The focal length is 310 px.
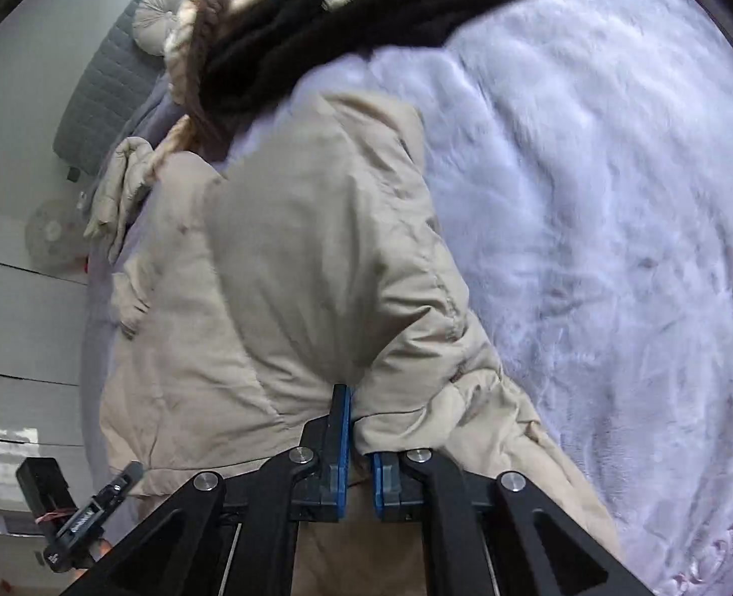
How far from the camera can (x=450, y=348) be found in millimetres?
99

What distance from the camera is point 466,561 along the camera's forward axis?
38mm

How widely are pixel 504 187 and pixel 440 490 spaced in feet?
0.436

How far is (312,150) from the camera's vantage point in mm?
132

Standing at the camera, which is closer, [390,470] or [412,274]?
[390,470]

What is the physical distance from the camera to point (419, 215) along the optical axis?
118 mm

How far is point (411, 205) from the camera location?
0.395ft

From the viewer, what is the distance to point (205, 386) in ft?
0.529

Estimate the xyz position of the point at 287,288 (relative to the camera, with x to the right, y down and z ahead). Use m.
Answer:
(-0.037, -0.005, 0.141)

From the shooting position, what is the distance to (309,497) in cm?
6.2

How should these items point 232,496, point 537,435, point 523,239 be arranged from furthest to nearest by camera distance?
point 523,239
point 537,435
point 232,496

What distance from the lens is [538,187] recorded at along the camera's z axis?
12.6 centimetres

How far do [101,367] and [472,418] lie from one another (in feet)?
2.837

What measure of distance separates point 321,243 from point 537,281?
0.095 m

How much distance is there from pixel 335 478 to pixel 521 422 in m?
0.068

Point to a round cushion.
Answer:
(159,4)

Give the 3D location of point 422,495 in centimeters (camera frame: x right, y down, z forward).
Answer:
(1.4, 4.8, 6.4)
